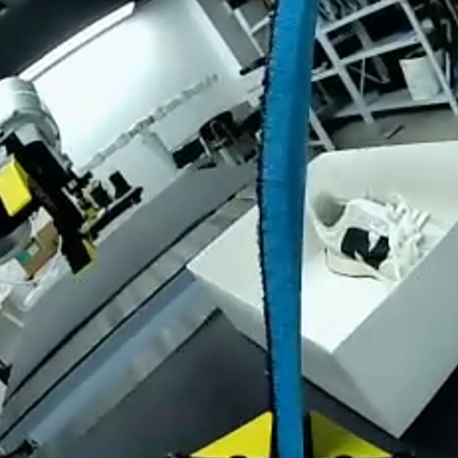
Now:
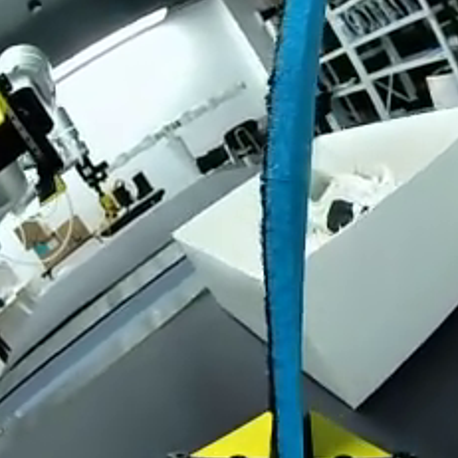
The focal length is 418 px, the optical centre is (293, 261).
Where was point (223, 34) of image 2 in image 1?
[192, 26]
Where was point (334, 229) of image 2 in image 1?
[350, 254]
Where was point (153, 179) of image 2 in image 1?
[130, 177]
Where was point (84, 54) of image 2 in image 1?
[52, 55]
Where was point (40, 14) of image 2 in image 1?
[6, 17]
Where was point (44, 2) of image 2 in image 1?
[10, 5]
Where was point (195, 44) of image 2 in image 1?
[164, 37]
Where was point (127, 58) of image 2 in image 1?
[96, 56]
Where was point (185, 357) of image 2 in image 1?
[211, 385]
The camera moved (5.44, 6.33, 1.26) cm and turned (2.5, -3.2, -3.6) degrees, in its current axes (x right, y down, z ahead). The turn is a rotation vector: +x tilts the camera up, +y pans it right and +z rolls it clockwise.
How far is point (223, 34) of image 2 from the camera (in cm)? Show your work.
Same point in image 1: (192, 26)
Lens distortion: too large to triangulate
Depth by eye ≈ 444.4 cm
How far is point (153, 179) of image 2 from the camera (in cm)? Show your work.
Same point in image 1: (130, 177)
Lens distortion: too large to triangulate
Depth by eye ≈ 395.6 cm
